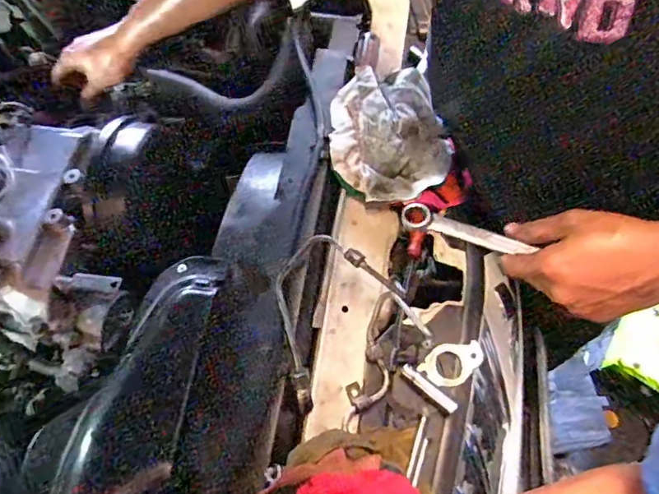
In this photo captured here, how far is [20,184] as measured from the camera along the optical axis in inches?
22.00

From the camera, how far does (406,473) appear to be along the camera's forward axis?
1.644 feet

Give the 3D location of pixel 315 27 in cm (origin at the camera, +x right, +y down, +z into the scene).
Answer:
(-2.0, -31.0, 67.4)

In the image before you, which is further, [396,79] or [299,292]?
[396,79]

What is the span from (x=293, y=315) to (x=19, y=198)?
1.073 feet

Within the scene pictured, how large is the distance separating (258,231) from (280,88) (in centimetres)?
21.1

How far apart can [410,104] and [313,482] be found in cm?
43.6

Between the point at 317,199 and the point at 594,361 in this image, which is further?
the point at 594,361

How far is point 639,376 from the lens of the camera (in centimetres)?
133.5

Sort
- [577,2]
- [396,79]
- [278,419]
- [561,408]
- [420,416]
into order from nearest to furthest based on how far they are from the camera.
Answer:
[577,2], [278,419], [420,416], [396,79], [561,408]

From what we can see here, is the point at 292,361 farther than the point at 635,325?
No

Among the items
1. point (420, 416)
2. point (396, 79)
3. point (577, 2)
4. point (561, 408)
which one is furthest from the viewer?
point (561, 408)

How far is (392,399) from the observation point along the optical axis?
0.532m

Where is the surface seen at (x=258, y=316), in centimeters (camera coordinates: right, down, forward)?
(-6.9, 6.7, 50.0)

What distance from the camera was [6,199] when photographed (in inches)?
21.33

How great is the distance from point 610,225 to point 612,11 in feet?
0.517

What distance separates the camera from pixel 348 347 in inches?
21.18

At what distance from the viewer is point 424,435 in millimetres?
519

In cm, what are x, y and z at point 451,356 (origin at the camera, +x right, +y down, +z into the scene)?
(13.3, 11.8, 55.3)

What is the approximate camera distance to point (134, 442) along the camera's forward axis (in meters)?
0.454

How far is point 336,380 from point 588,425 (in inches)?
42.23

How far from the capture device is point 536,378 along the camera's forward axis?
0.761m

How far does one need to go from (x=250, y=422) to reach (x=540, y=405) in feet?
1.587
